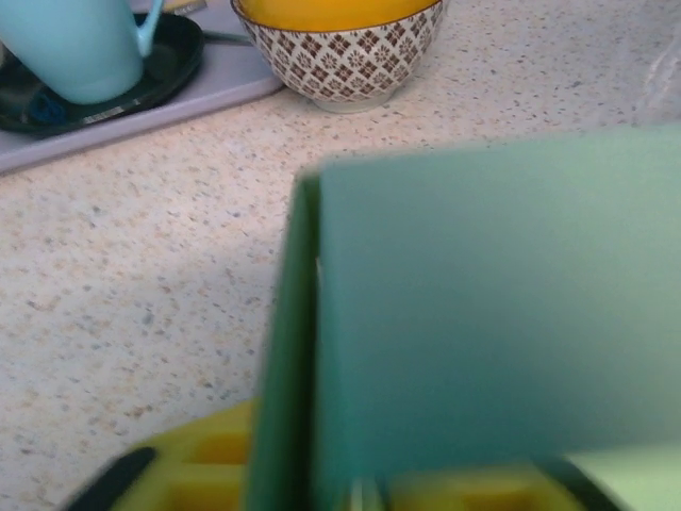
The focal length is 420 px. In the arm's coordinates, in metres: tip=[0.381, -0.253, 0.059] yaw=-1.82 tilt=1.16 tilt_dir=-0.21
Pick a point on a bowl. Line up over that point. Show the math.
Bowl: pixel (341, 48)
Going straight down, the gripper lands at: (360, 460)
Gap right in the picture ≈ -0.003 m
Gap up in the picture ≈ 0.154 m
Picture right, in the arm's axes = (cos(yaw), sin(yaw)) = (cos(-1.82), sin(-1.82)) = (-0.247, -0.969)
Picture up, in the arm's axes = (-sin(yaw), cos(yaw)) = (0.969, -0.247)
Move = gap right × picture right + gap up × picture up = -0.003 × (-0.247, -0.969) + 0.154 × (0.969, -0.247) = (0.150, -0.035) m
New position = tip + move = (0.381, -0.253) + (0.150, -0.035) = (0.531, -0.288) m
Length of the move = √(0.150² + (-0.035)²) = 0.154 m
Lined up to begin with (within 0.02 m)? 0.154 ≥ 0.02, so no
